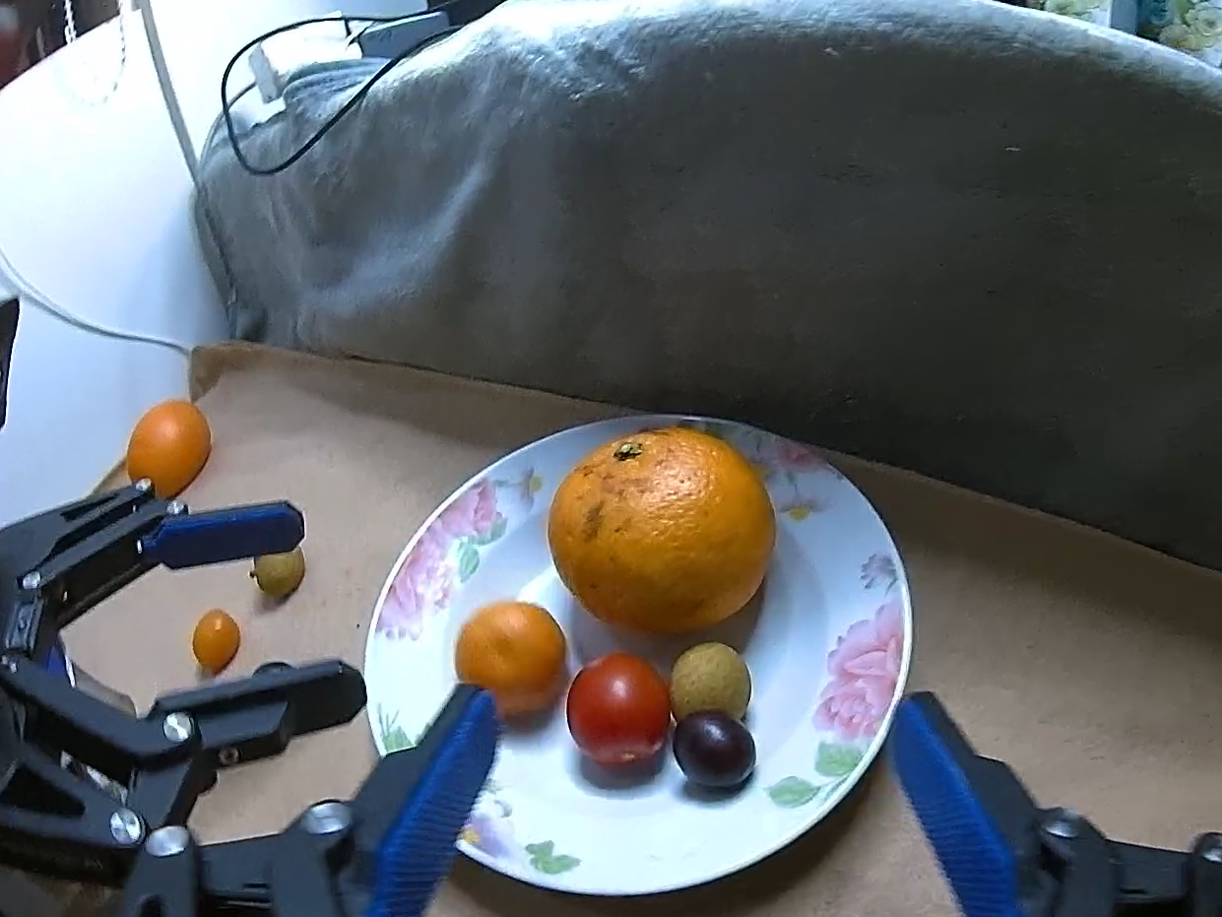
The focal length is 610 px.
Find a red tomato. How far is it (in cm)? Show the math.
Pixel: (619, 708)
Edges: (613, 653), (623, 767)
Apparent size = √((623 − 613)² + (767 − 653)²) = 114 px
Physical size ≈ 3.3 cm
Depth = focal length × physical size / apparent size = 610 × 3.3 / 114 = 17.7 cm
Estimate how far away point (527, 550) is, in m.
0.23
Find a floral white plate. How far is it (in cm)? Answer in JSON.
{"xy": [844, 526], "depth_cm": 19.9}
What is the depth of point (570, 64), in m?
0.15
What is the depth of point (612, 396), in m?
0.26
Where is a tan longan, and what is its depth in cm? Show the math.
Pixel: (708, 681)
Edges: (670, 681), (750, 681)
Apparent size = 750 − 670 = 80 px
Physical size ≈ 2.3 cm
Depth = focal length × physical size / apparent size = 610 × 2.3 / 80 = 17.5 cm
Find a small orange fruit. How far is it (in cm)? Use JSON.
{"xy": [511, 656], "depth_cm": 17.6}
